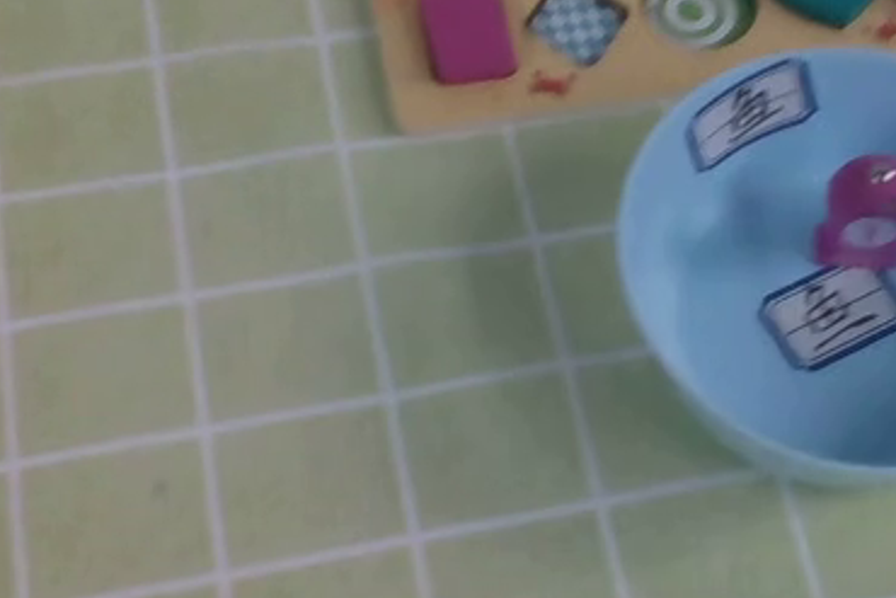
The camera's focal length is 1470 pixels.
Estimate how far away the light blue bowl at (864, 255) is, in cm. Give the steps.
Real size ≈ 11.0 cm
Edge pixels: (836, 51), (894, 473)
Size in pixels = √((894 − 836)² + (473 − 51)²) = 426 px
Depth = focal length × real size ÷ size in pixels = 1470 × 11.0 ÷ 426 = 38.0 cm
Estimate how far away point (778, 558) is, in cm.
36.8
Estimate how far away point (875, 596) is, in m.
0.36
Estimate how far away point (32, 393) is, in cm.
38.1
